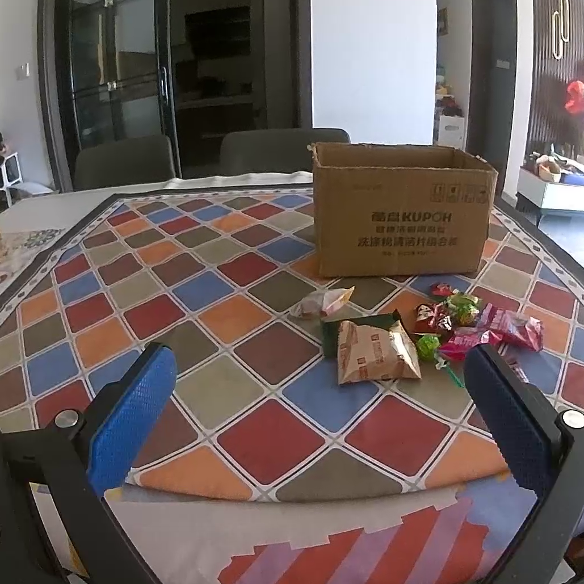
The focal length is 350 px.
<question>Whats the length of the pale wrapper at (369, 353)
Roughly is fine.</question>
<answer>It comes to about 7 cm.</answer>
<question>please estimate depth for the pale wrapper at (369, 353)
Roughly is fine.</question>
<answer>Somewhere near 30 cm.</answer>
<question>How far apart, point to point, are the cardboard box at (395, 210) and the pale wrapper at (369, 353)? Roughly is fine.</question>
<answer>It's about 19 cm.</answer>
